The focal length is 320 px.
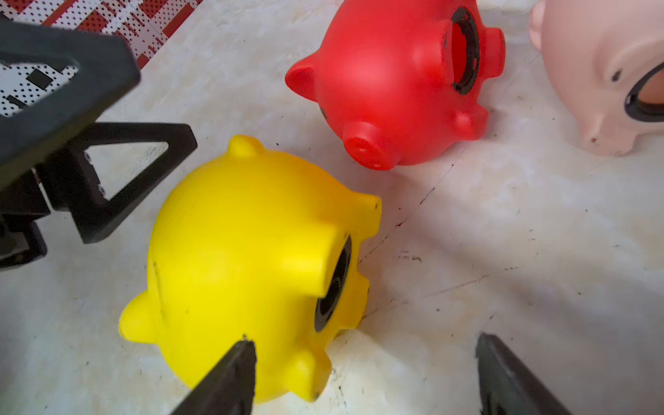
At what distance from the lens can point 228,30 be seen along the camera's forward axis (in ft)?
1.46

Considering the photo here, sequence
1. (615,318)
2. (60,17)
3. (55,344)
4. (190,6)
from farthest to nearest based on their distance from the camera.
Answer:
(190,6) > (60,17) > (55,344) > (615,318)

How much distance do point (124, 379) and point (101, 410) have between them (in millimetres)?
22

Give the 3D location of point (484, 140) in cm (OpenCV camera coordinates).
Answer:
(10.6, -4.3, 21.1)

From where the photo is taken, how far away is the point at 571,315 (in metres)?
0.15

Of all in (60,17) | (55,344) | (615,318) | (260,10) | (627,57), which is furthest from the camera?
(60,17)

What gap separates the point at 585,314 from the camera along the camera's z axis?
153 millimetres

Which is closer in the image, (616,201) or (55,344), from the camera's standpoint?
(616,201)

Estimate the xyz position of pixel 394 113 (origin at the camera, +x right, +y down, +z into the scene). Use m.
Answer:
(0.035, -0.048, 0.168)

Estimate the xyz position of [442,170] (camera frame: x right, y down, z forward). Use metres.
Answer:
(0.078, -0.025, 0.217)

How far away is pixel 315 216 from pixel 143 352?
215 millimetres

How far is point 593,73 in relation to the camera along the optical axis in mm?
135

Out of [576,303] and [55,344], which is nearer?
[576,303]

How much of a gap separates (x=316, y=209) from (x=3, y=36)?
0.11m

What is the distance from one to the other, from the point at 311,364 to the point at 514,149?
17.3 centimetres

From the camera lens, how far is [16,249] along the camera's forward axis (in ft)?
0.50

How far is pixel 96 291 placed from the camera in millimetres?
324

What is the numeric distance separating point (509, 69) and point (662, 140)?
0.10m

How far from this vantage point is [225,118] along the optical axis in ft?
1.17

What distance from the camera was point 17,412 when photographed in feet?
0.98

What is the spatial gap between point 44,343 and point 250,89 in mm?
291

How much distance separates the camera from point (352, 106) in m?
0.18

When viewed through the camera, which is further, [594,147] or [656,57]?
[594,147]
